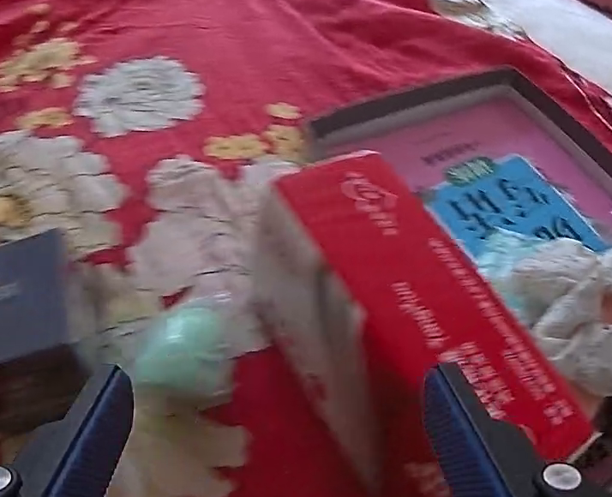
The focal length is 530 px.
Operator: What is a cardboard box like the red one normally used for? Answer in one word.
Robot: Packaging
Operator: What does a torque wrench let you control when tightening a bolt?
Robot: How tightly it is turned
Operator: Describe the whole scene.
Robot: A red cloth with large pale flowers and smaller yellow ones is spread out under several objects. A red and white box leans in the middle, with a dark box and a pale green rounded item to its left. Behind it on the right is an open dark-edged tray or box holding something pink and a blue item with dark lettering, with crumpled white material nearby.
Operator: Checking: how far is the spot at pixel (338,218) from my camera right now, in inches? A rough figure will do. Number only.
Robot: 9
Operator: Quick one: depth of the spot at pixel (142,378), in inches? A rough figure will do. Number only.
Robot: 9
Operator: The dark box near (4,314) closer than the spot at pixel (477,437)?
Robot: nope
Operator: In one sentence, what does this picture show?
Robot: A gripper's two fingers reach over a red floral cloth scattered with boxes, a pale green rounded item and some crumpled white material.
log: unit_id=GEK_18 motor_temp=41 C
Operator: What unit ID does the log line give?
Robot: GEK_18
